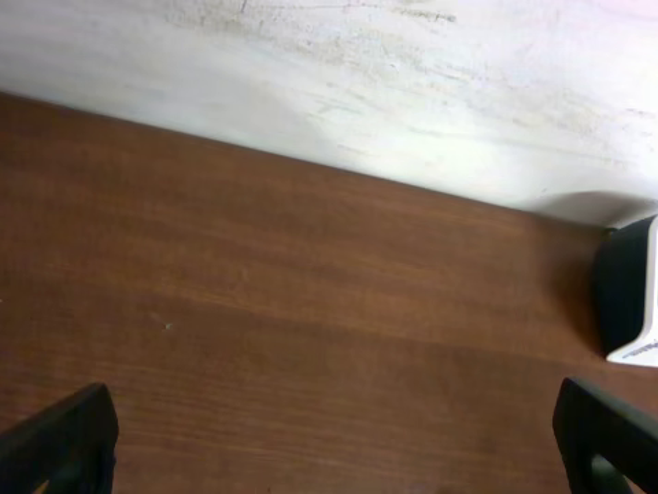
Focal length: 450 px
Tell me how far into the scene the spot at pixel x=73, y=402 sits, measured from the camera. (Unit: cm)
Its depth is about 8.2 cm.
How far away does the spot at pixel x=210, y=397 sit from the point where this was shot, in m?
Close to 0.316 m.
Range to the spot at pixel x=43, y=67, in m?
The depth is 0.359 m.
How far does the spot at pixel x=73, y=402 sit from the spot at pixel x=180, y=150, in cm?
Just about 34.2 cm.
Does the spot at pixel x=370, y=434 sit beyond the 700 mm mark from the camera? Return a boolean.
false
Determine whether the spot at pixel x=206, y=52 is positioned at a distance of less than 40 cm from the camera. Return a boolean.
true
